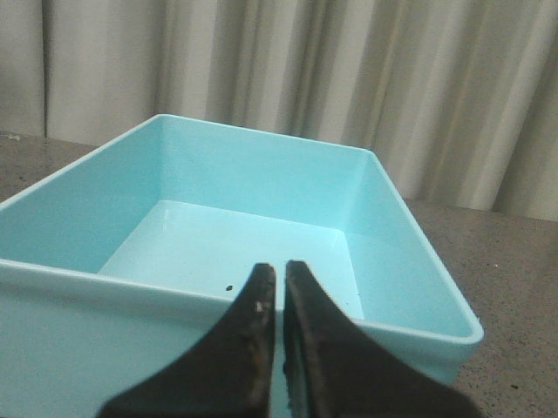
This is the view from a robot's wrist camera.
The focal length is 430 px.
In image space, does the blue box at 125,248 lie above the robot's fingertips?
Yes.

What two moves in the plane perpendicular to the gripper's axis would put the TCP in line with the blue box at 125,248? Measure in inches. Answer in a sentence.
To line the gripper up with the blue box at 125,248 in its own frame, it should move 5.3 in to the left and 4.4 in down.

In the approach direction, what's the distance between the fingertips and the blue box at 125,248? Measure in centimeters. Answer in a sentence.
In the gripper's forward direction, the gap from the tips to the blue box at 125,248 measures 24.9 cm.

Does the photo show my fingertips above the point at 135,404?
Yes.

